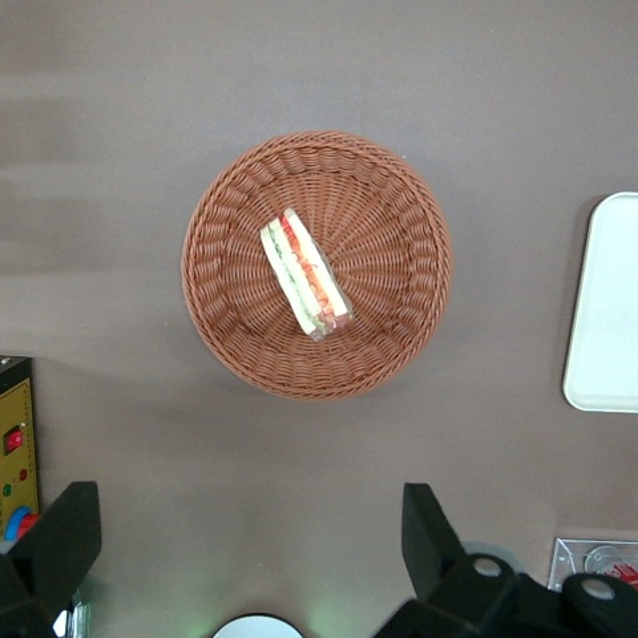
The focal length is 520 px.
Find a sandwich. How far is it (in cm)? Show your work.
Position in the image: (320, 306)
Opposite edges: (280, 287), (326, 262)
Apparent size = sqrt((326 - 280)^2 + (287 - 262)^2) = 52 px
Physical size: about 5.3 cm
Depth = focal length * physical size / apparent size = 520 * 5.3 / 52 = 53.0 cm
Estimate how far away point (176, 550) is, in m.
0.703
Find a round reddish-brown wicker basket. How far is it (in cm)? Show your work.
Position in the image: (367, 209)
Opposite edges: (182, 265), (451, 265)
Apparent size = 451 - 182 = 269 px
Physical size: about 29.1 cm
Depth = focal length * physical size / apparent size = 520 * 29.1 / 269 = 56.3 cm
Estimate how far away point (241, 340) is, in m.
0.610
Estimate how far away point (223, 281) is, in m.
0.606
